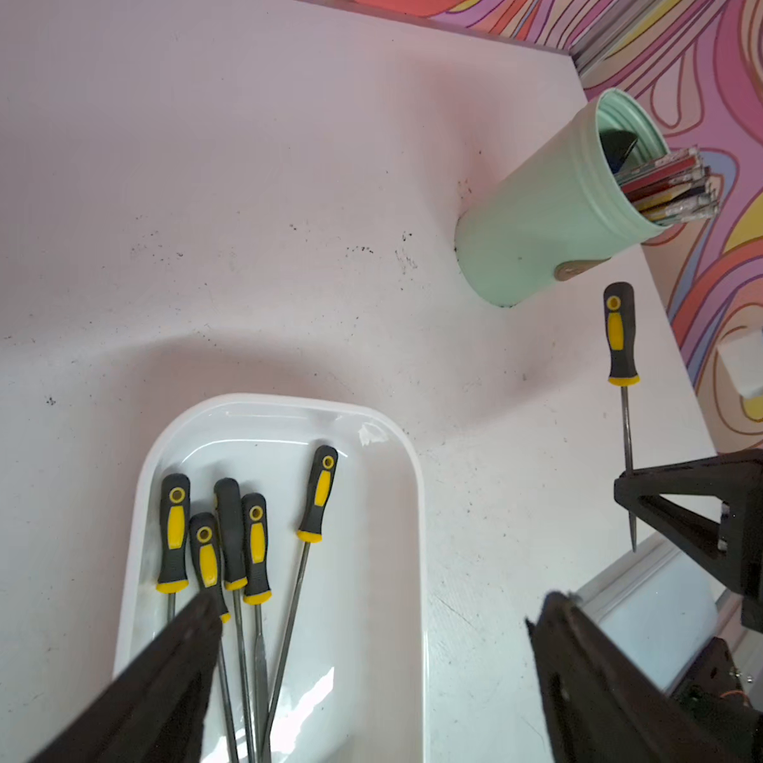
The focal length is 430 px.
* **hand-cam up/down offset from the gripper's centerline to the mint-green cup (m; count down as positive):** -0.040
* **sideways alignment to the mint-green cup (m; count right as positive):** 0.143
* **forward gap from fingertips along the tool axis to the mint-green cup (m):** 0.287
